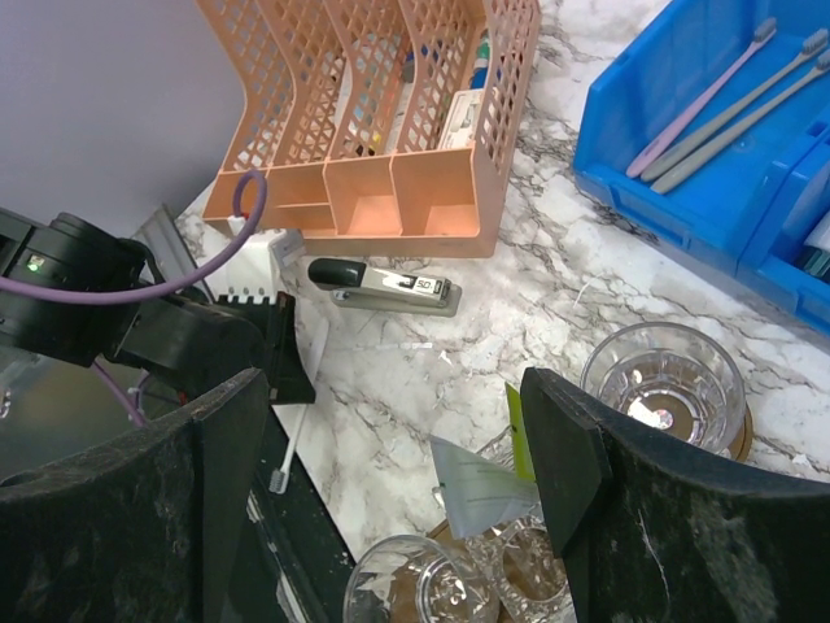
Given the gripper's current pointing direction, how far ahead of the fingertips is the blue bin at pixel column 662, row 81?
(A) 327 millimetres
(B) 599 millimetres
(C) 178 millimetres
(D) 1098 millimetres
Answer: A
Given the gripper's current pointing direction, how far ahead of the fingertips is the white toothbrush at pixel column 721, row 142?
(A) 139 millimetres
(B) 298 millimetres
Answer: B
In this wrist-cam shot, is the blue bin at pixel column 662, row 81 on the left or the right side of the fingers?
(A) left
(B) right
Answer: B
